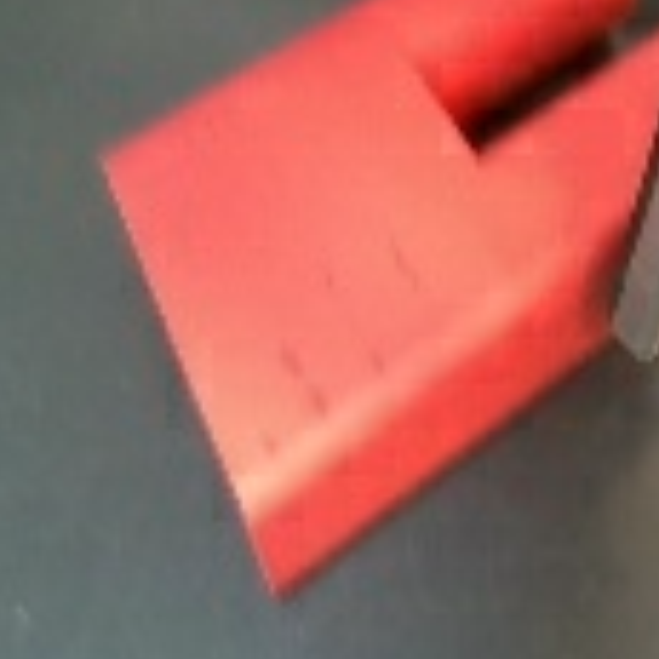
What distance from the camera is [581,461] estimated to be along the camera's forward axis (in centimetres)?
14.1

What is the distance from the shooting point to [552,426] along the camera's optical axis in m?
0.144

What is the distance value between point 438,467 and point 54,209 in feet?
0.287

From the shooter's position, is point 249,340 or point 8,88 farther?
point 8,88

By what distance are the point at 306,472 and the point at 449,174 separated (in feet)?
0.138

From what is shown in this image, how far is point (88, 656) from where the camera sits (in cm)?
13.8

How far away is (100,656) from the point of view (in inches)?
5.42

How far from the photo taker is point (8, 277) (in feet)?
0.560

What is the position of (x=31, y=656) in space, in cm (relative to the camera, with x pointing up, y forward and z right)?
(-3.6, 13.9, -4.4)

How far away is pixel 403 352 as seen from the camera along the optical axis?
4.93 inches

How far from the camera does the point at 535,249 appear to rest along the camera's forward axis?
0.428 feet

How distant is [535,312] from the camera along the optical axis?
0.424 ft

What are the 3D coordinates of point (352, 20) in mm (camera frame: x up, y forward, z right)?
(41, 155, 4)

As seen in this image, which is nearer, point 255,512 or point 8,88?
point 255,512

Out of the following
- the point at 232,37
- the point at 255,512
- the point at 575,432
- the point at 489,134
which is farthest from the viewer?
the point at 232,37

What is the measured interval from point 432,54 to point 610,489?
2.45 inches

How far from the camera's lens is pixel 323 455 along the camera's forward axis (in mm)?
122

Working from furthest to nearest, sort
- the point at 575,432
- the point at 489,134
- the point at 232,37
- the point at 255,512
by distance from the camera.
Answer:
the point at 232,37 > the point at 489,134 > the point at 575,432 > the point at 255,512

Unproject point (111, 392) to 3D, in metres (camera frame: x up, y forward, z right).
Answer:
(-0.008, 0.157, -0.037)

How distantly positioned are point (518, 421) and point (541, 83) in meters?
0.055

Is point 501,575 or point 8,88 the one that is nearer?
point 501,575

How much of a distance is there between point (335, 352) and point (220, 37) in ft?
0.281

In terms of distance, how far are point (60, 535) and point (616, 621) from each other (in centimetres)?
8.6
